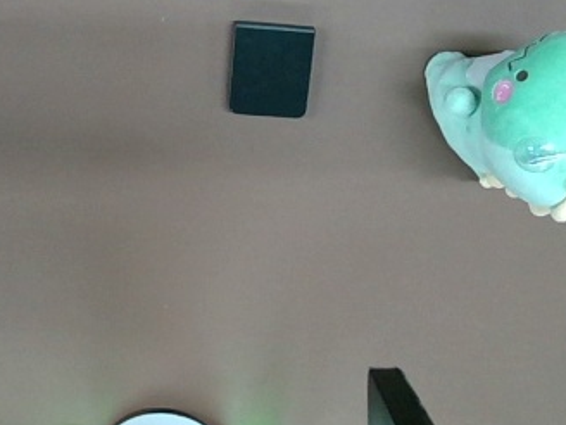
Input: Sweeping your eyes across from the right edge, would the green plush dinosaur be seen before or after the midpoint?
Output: Before
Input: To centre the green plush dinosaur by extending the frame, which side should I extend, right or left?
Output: Right
